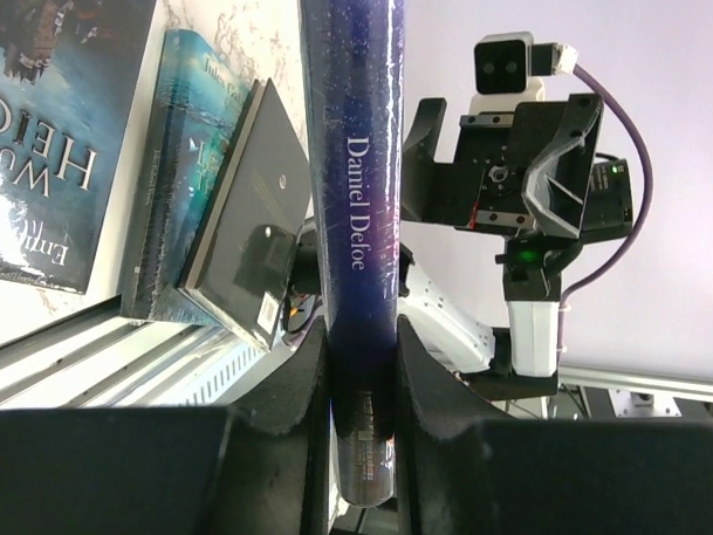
- In three-dimensional space, how far apart are point (460, 292) and point (492, 167)?
A: 507 mm
B: 1207 mm
C: 782 mm
D: 329 mm
- A: 507 mm
- Depth to point (112, 378), please.
A: 322 mm
B: 605 mm
- A: 322 mm
- Measure the straight-line distance from point (369, 478) to point (314, 287).
A: 217 mm
B: 1775 mm
C: 437 mm
D: 881 mm
- C: 437 mm
- By how much does the camera's distance to point (314, 287) exceed its distance to point (369, 478)?
A: 432 mm
B: 869 mm
C: 1745 mm
D: 3505 mm
- A: 432 mm
